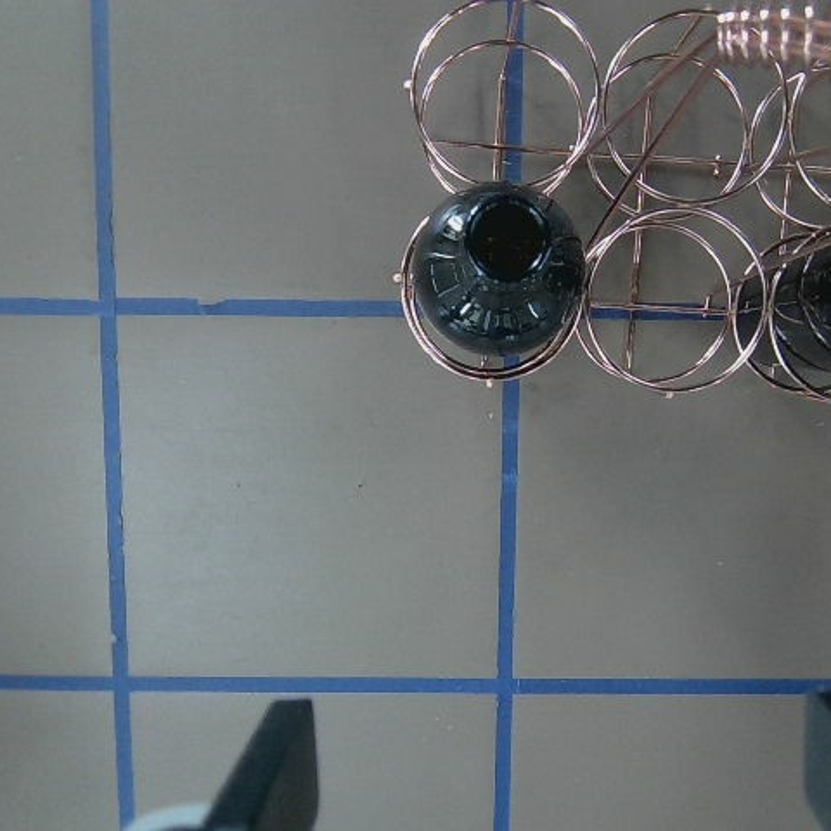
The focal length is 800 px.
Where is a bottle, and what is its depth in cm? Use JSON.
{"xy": [516, 284], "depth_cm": 26.3}
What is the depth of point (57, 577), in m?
0.501
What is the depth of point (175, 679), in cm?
51.0
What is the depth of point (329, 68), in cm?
46.9
